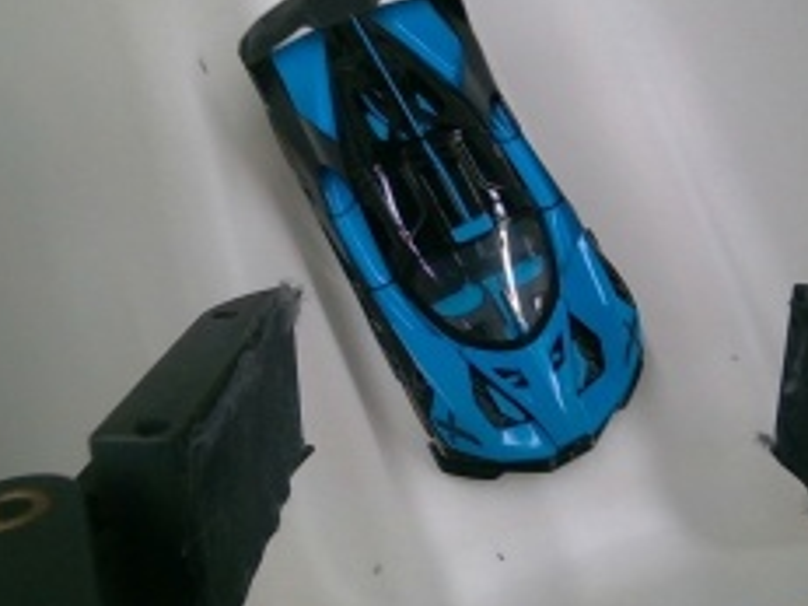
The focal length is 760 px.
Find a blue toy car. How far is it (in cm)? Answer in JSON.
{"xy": [498, 306], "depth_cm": 20.4}
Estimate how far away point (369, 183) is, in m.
0.209
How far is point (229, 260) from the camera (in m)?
0.235
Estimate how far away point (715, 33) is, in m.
0.240
